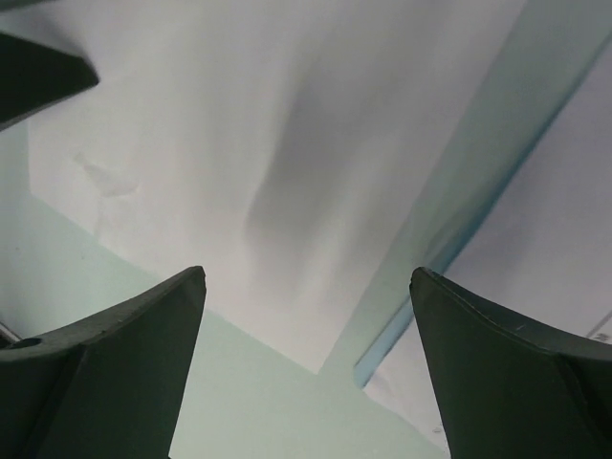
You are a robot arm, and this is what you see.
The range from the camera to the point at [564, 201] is 13.0 centimetres.
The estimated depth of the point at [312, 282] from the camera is 18.3 centimetres.
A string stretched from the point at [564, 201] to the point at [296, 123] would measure 10.3 centimetres.
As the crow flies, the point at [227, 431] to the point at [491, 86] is 25.0 centimetres.
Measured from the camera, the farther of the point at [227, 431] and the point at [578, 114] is the point at [227, 431].
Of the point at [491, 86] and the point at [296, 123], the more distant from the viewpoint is the point at [296, 123].
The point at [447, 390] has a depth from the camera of 11.3 centimetres.
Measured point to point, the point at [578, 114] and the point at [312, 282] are 12.2 centimetres apart.
